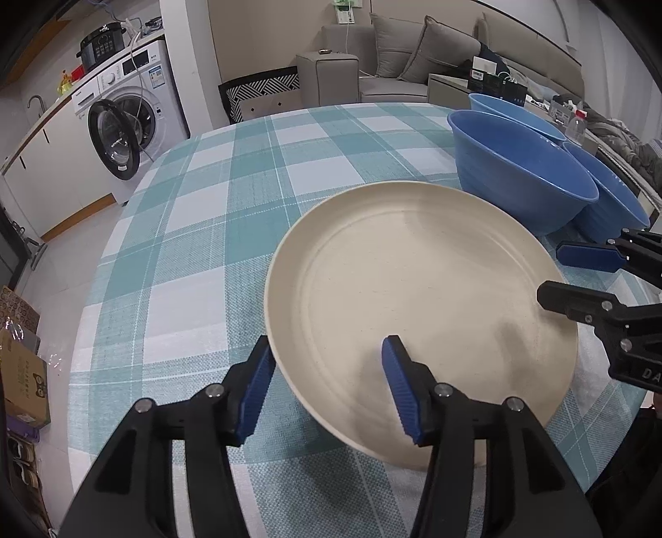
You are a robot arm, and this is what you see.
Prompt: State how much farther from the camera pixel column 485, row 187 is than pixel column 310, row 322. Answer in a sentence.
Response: Depth difference is 2.9 cm.

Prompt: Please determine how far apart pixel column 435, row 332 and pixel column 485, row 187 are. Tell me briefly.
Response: Looks like 12.8 cm.

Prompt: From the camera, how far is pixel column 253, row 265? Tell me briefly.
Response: 19.8 cm from the camera.

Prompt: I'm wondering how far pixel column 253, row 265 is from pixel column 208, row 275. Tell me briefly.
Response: Around 4.0 cm.

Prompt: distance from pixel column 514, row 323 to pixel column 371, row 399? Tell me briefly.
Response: 10.9 cm

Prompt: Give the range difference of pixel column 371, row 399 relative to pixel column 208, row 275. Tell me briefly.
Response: Approximately -8.0 cm.

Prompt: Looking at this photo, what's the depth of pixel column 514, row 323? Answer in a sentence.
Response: It's about 13.5 cm away.

